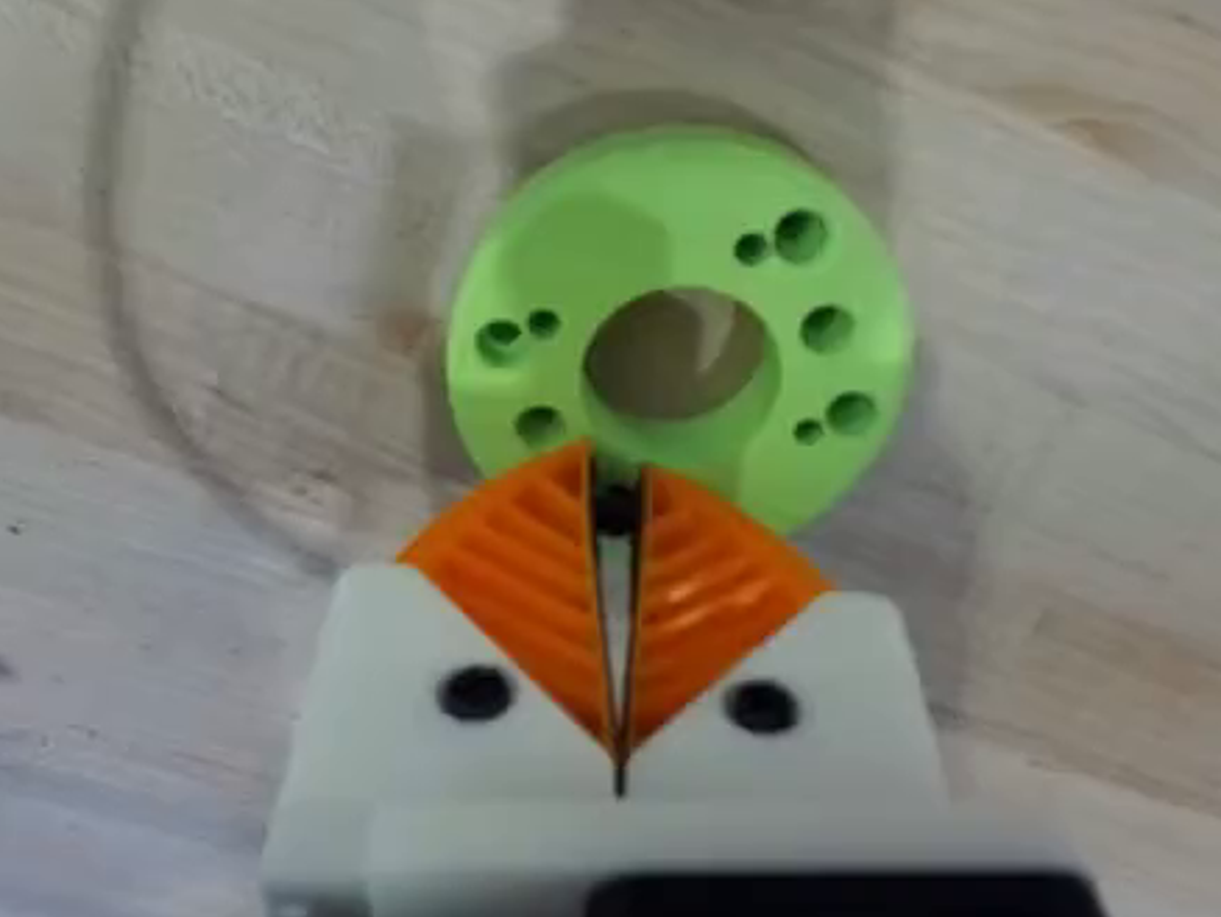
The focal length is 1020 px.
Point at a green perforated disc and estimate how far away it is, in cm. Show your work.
Position in the image: (681, 207)
Edge pixels: (464, 275), (910, 360)
Span in the image = sqrt((910 - 464)^2 + (360 - 275)^2) = 454 px
Physical span: about 8.6 cm
Distance from the camera = focal length * physical span / span in the image = 1020 * 8.6 / 454 = 19.3 cm
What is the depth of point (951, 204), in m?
0.202
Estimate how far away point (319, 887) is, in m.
0.115
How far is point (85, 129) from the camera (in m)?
0.192
